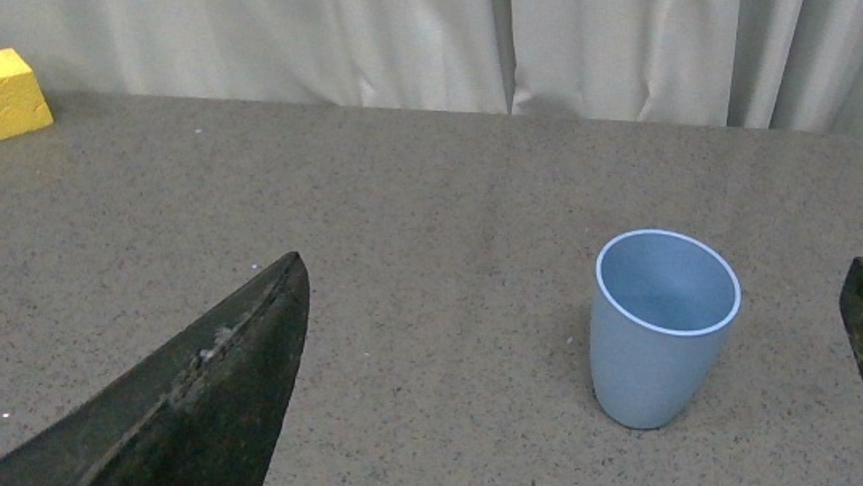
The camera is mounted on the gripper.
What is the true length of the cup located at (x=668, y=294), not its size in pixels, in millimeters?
Around 116 millimeters, longest side.

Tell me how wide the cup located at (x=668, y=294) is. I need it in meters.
I'd say 0.073 meters.

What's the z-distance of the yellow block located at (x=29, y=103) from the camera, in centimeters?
The camera is 60.5 centimeters from the yellow block located at (x=29, y=103).

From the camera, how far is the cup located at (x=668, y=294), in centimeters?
Approximately 39.1 centimeters.

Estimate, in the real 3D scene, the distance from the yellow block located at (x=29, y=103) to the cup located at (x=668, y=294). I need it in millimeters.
About 611 millimeters.

